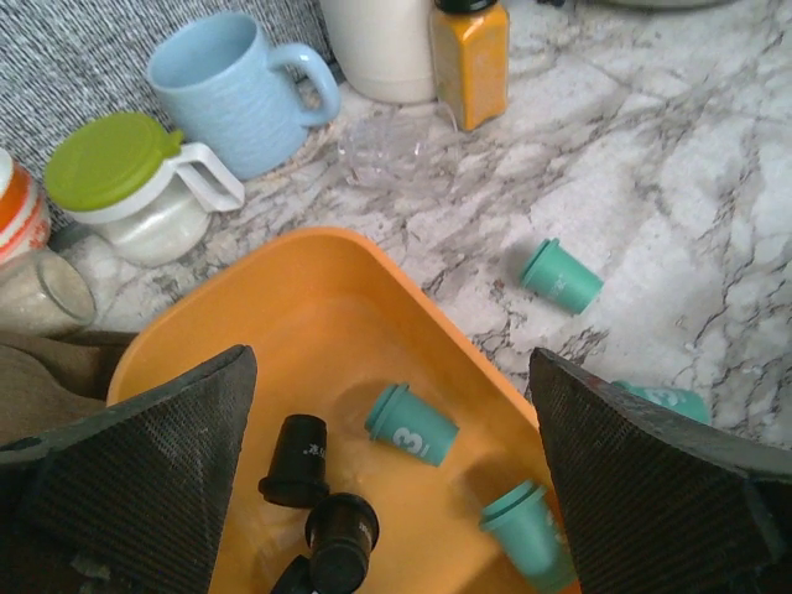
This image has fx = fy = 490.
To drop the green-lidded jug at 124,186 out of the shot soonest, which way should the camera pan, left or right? right
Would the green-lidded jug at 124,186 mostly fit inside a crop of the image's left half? yes
